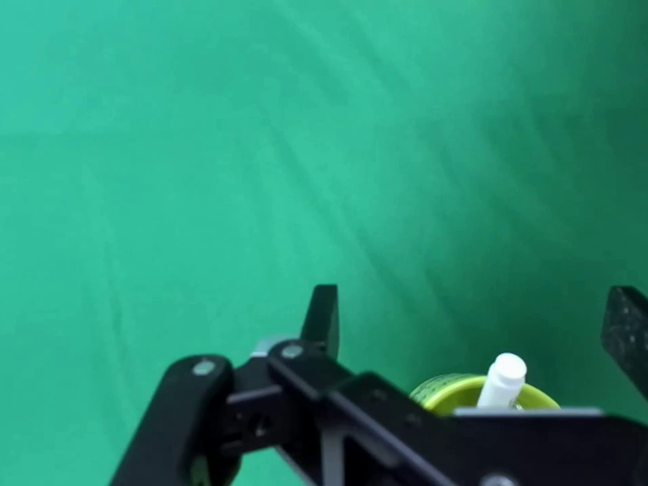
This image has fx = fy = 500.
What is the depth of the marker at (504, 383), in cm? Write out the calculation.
Actual size ~ 1.4 cm
Opposite edges: (487, 377), (520, 389)
Size in pixels = sqrt((520 - 487)**2 + (389 - 377)**2) = 35 px
Distance from the camera = focal length * actual size / size in pixels = 500 * 1.4 / 35 = 20.0 cm
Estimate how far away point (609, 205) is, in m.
0.34
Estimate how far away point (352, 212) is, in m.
0.34
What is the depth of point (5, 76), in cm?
35.5
